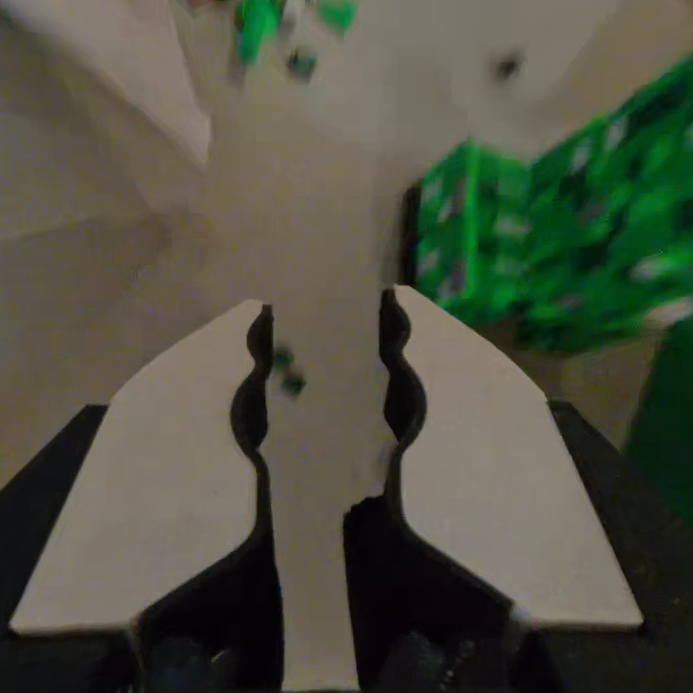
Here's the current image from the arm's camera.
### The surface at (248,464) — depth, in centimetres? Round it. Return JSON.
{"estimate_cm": 8}

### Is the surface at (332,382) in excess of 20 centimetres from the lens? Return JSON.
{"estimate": true}

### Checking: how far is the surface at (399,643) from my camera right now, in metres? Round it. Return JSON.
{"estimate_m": 0.21}

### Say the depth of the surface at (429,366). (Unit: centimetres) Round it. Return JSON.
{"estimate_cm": 10}

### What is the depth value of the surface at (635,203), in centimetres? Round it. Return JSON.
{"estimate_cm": 19}

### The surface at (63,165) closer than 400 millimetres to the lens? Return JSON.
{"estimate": true}

